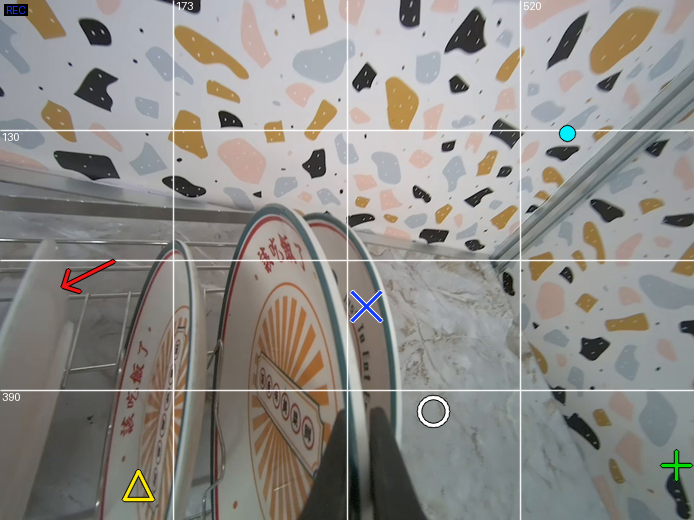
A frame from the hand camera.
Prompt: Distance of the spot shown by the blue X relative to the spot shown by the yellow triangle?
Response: 7.1 in.

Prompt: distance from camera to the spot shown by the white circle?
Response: 13.2 in.

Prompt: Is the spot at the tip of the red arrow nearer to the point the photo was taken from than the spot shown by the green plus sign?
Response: Yep.

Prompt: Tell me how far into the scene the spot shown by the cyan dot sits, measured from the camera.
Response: 15.6 in.

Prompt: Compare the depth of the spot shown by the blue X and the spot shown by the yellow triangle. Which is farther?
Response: The spot shown by the yellow triangle.

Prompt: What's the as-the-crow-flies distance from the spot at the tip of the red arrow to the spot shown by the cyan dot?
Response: 21.5 in.

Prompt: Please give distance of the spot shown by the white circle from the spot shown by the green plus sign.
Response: 12.3 in.

